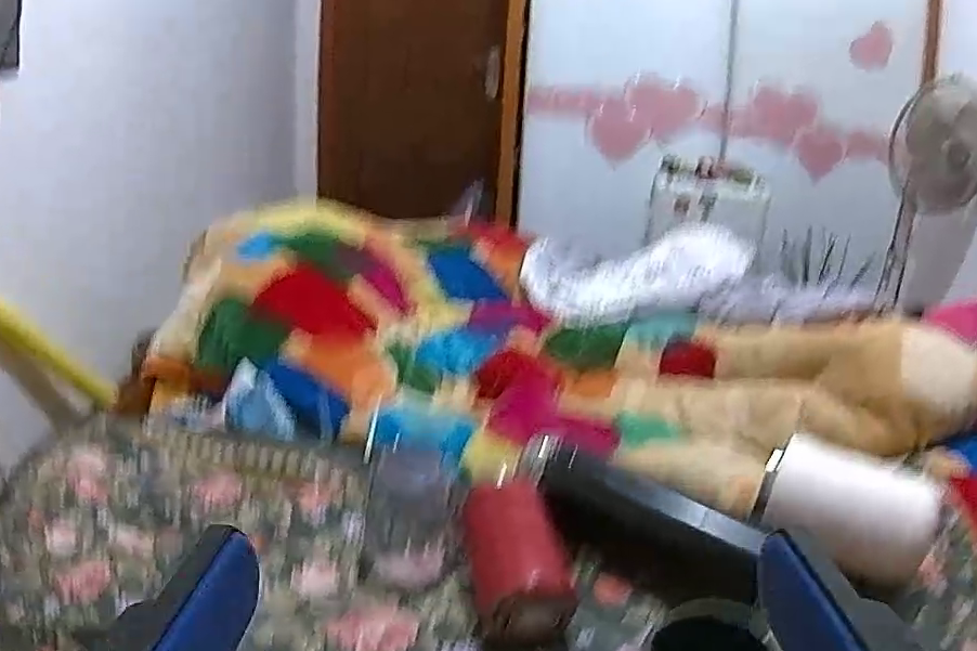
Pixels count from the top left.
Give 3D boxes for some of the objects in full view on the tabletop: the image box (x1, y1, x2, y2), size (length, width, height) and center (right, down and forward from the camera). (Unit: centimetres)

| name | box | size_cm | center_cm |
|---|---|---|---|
| red cylindrical bottle | [461, 477, 577, 646] | [9.6, 5.5, 6.0] | [1.5, 15.8, 40.2] |

